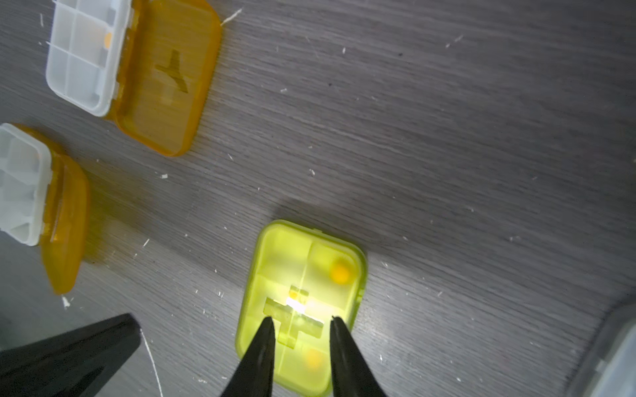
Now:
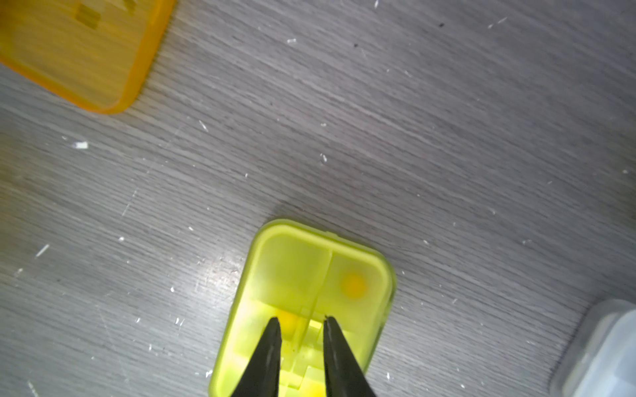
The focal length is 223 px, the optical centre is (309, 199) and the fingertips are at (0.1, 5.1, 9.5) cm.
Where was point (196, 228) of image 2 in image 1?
[229, 227]
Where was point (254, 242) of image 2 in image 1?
[259, 236]
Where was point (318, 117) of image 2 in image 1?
[306, 141]
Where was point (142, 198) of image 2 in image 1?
[197, 208]
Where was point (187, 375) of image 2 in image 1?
[226, 334]
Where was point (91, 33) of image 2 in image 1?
[167, 108]
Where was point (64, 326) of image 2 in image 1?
[157, 292]
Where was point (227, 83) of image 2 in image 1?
[244, 126]
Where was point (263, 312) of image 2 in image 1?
[269, 288]
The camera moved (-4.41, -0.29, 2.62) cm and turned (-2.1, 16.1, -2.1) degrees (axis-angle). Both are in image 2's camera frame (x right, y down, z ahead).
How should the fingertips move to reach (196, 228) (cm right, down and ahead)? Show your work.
In image 1: (229, 227)
Lens distortion: small
Without the rotation = (229, 227) rotated by (2.1, -16.1, 2.1) degrees = (147, 218)
Parallax in x = 147 - 196 = -49 px
Pixels from centre = 147 - 309 = -162 px
Depth = (focal length * move right - pixels from centre * move ahead) / parallax = (223 * (-4.41) - (-162) * 2.62) / (-49) = (-983.43 - (-424.44)) / (-49) = -558.99 / (-49) = 11.4 cm
Right of the camera = (x - centre x) * depth / focal length = (196 - 309) * 11.4 / 223 = -5.8 cm
Down from the camera = (y - centre y) * depth / focal length = (228 - 199) * 11.4 / 223 = 1.5 cm
Offset = (right, down, depth) - fingertips = (-5.8, 1.5, 11.4) - (0.1, 5.1, 9.5) = (-5.9, -3.6, 1.9) cm
Between the fingers? no
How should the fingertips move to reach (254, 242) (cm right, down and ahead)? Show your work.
In image 1: (259, 236)
Lens distortion: small
Without the rotation = (259, 236) rotated by (2.1, -16.1, 2.1) degrees = (186, 228)
Parallax in x = 186 - 254 = -68 px
Pixels from centre = 186 - 309 = -123 px
Depth = (focal length * move right - pixels from centre * move ahead) / parallax = (223 * (-4.41) - (-123) * 2.62) / (-68) = (-983.43 - (-322.26)) / (-68) = -661.17 / (-68) = 9.7 cm
Right of the camera ≈ -2.4 cm
Down from the camera ≈ 1.7 cm
Offset = (right, down, depth) - fingertips = (-2.4, 1.7, 9.7) - (0.1, 5.1, 9.5) = (-2.5, -3.4, 0.2) cm
Between the fingers? no
